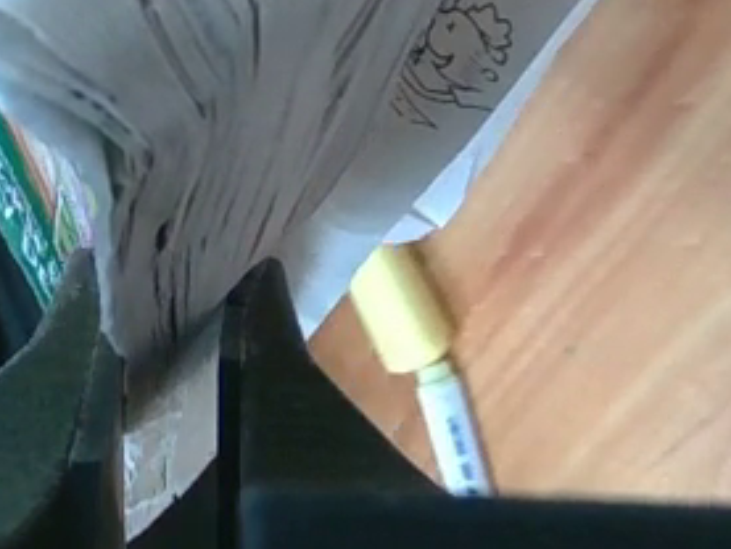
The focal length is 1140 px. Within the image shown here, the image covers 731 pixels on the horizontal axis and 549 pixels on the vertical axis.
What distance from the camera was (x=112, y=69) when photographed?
0.330 feet

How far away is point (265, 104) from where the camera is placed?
4.52 inches

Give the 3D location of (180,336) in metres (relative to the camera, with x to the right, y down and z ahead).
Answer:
(-0.020, 0.006, 0.121)

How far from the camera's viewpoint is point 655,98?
0.288 m

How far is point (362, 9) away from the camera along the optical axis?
11.2 cm

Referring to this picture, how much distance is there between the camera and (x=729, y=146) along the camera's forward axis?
0.280 m

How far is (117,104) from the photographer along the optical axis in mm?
104

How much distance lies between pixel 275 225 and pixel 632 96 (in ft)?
0.603

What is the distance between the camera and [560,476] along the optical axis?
0.348 metres

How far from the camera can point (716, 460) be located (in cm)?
31.2

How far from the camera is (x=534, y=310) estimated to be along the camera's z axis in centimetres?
33.5

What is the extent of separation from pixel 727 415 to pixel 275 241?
8.06 inches

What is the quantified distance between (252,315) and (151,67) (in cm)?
2.8

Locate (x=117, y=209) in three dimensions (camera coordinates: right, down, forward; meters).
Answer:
(-0.025, -0.006, 0.111)

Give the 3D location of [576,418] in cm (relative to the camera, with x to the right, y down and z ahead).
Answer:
(5.8, 3.9, 33.7)

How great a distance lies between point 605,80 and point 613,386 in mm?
85

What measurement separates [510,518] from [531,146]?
288mm
